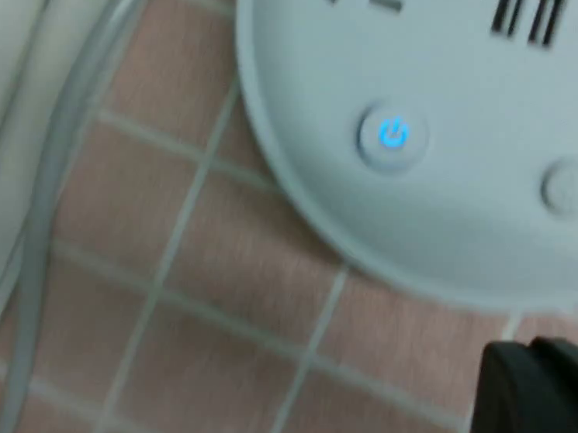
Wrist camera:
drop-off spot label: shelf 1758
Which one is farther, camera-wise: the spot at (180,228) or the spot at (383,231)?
the spot at (180,228)
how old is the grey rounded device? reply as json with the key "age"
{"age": "can't tell from the photo"}
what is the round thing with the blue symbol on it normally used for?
turning a device on or off
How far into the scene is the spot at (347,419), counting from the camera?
8.0 inches
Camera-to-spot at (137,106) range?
7.8 inches
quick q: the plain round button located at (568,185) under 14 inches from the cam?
yes
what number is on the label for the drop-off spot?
it's 1758
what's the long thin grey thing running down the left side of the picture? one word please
cable
